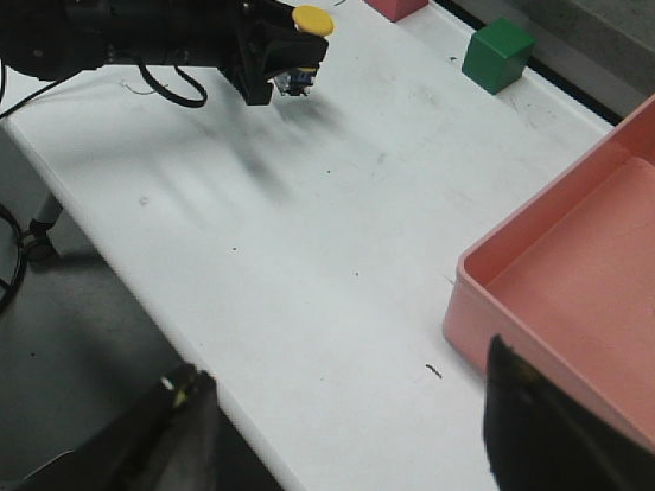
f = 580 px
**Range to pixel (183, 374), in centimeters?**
10.6 centimeters

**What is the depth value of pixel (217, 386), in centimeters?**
43.1 centimeters

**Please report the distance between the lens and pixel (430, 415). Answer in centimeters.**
42.8 centimeters

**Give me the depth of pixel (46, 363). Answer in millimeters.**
1241 millimeters

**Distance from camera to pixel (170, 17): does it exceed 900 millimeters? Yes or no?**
no

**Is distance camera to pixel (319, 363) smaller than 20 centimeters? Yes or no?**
no

